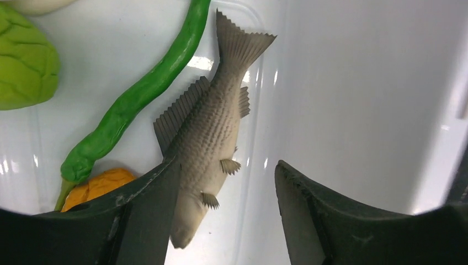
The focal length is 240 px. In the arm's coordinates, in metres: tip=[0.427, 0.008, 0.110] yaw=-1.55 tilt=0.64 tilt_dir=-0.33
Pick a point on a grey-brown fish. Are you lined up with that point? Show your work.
Grey-brown fish: pixel (197, 125)
Where the gripper would land if it went straight down: (210, 138)
Gap right in the image ≈ -0.010 m
Gap up in the image ≈ 0.010 m
Image right, in the arm's axes = (cos(yaw), sin(yaw)) = (cos(-1.55), sin(-1.55)) = (0.021, -1.000)
Image up, in the arm's axes = (-sin(yaw), cos(yaw)) = (1.000, 0.021)
Move = gap right × image right + gap up × image up = -0.010 × (0.021, -1.000) + 0.010 × (1.000, 0.021) = (0.010, 0.010) m
Target = tip + move = (0.427, 0.008) + (0.010, 0.010) = (0.437, 0.018) m
Distance to move = √(0.010² + 0.010²) = 0.014 m
Lined up (within 0.02 m)? 0.014 < 0.02, so yes
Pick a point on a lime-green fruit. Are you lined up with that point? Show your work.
Lime-green fruit: pixel (30, 60)
Where the gripper would land if it went straight down: (210, 138)
Gap right in the image ≈ -0.115 m
Gap up in the image ≈ 0.064 m
Image right, in the arm's axes = (cos(yaw), sin(yaw)) = (cos(-1.55), sin(-1.55)) = (0.021, -1.000)
Image up, in the arm's axes = (-sin(yaw), cos(yaw)) = (1.000, 0.021)
Move = gap right × image right + gap up × image up = -0.115 × (0.021, -1.000) + 0.064 × (1.000, 0.021) = (0.062, 0.116) m
Target = tip + move = (0.427, 0.008) + (0.062, 0.116) = (0.489, 0.124) m
Distance to move = √(0.062² + 0.116²) = 0.132 m
Lined up (within 0.02 m)? 0.132 ≥ 0.02, so no
